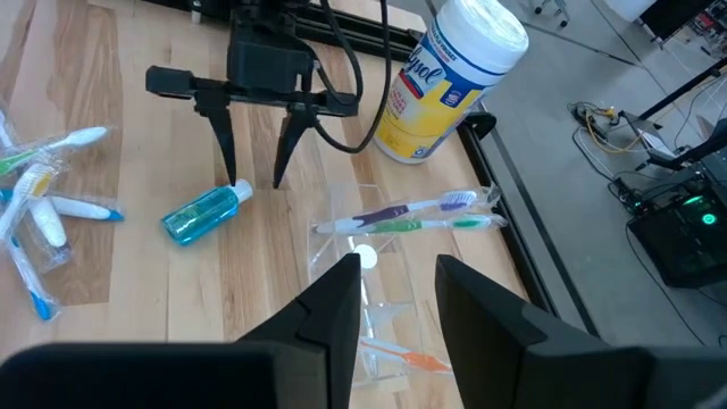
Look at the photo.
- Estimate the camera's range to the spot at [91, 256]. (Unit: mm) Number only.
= 311
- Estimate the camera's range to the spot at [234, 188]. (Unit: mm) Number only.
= 381
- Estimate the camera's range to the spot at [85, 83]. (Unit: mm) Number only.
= 388
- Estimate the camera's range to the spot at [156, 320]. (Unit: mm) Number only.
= 308
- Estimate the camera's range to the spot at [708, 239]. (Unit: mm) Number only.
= 2244
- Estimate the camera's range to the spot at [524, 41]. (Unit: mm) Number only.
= 410
